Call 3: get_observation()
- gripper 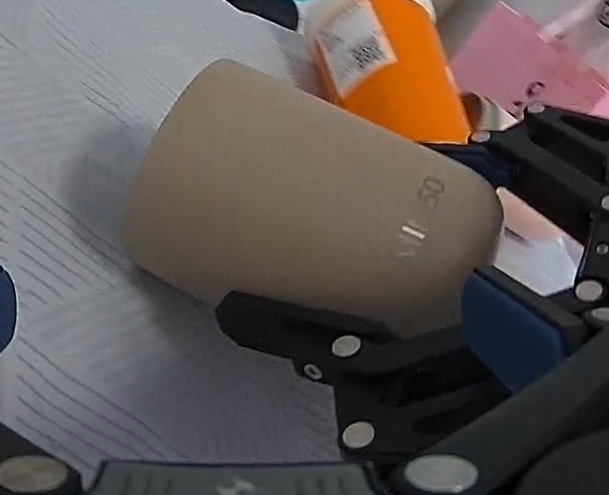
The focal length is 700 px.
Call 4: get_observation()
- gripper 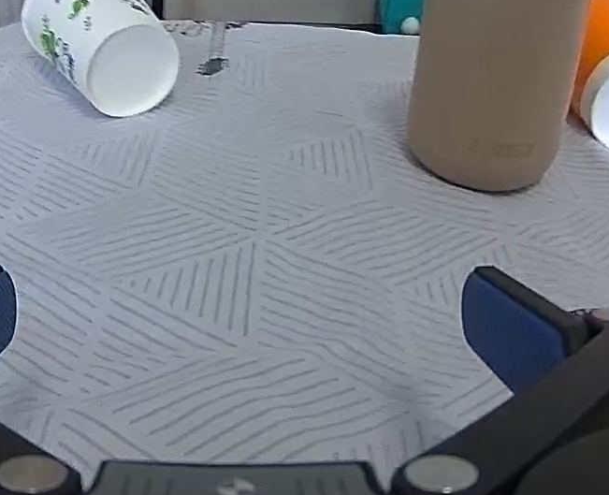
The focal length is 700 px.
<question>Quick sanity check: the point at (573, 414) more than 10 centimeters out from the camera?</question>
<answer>No.</answer>
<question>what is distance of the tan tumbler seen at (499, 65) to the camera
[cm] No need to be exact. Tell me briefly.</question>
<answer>Maybe 27 centimeters.</answer>
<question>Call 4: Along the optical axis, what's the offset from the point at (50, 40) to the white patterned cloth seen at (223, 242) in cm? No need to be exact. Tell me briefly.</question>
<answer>Something like -7 centimeters.</answer>
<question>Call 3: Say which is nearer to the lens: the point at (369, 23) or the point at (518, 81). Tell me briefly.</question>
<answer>The point at (369, 23), I think.</answer>
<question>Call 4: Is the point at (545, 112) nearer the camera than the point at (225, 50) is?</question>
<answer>Yes.</answer>
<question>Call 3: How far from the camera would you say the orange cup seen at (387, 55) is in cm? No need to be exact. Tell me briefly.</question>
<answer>It's about 36 centimeters away.</answer>
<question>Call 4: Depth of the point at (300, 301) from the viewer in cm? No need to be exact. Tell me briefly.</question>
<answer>That's 24 centimeters.</answer>
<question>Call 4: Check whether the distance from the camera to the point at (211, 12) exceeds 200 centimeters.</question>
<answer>No.</answer>
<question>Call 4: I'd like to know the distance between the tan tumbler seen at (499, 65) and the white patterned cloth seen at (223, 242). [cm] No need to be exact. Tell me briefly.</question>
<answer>Around 13 centimeters, point to point.</answer>
